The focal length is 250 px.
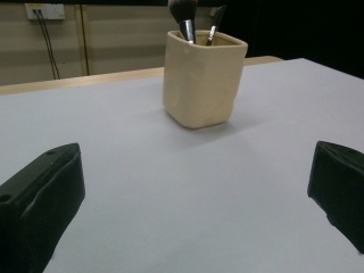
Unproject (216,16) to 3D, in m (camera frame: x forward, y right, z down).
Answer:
(0.332, 0.046, -0.162)

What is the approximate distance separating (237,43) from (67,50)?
1296 mm

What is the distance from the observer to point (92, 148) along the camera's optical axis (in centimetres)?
27.3

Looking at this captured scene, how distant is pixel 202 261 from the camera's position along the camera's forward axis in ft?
0.589

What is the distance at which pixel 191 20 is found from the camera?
0.303m

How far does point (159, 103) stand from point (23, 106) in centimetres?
19.3

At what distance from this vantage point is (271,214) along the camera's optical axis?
0.224 m

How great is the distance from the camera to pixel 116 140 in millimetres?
290

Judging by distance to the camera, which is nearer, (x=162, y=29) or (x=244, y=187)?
(x=244, y=187)

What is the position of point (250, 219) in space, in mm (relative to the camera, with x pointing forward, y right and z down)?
(217, 60, 72)

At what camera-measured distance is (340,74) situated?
607 millimetres

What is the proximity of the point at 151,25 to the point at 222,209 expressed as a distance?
1570 millimetres

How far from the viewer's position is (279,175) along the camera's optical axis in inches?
10.67

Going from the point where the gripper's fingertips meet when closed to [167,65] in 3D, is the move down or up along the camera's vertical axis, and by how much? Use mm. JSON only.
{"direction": "up", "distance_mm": 97}

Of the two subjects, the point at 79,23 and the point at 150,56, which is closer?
the point at 79,23

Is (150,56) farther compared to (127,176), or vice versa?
(150,56)

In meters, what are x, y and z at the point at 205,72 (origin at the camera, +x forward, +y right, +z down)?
(0.277, 0.026, -0.072)

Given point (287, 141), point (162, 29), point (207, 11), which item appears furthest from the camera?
point (207, 11)

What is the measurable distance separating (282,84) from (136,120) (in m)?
0.328

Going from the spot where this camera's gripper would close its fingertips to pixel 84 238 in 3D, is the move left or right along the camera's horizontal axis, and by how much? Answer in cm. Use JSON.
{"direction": "left", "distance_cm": 7.9}

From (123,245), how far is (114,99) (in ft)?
0.806

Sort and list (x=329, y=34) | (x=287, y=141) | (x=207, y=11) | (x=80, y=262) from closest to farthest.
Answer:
(x=80, y=262) < (x=287, y=141) < (x=329, y=34) < (x=207, y=11)

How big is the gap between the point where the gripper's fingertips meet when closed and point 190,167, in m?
0.154

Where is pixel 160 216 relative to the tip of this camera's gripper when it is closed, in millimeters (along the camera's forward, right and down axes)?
(95, -24, 62)

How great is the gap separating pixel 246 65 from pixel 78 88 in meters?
0.433

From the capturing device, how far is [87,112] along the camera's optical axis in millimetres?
338

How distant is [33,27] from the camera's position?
1181mm
